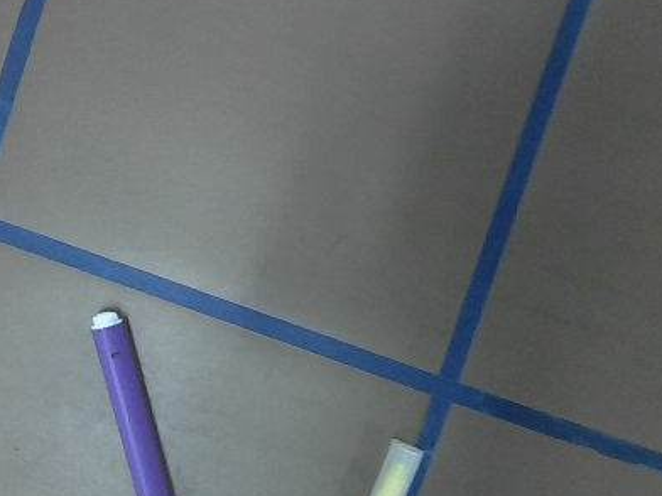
The depth at the spot at pixel column 217, row 415 is 373 millimeters.
Going straight from the spot at pixel column 483, row 12 to the spot at pixel column 169, row 174 covers 164 millimeters.
Measured from the camera, the spot at pixel column 439, row 258 is 375 millimeters away.
The actual distance between the spot at pixel column 439, row 258 and the spot at pixel column 505, row 387 is close to 69 millimeters.
The spot at pixel column 478, row 375 appears at a camera distance of 379 millimeters.
The camera is separated from the spot at pixel column 505, row 387 by 380 millimeters.
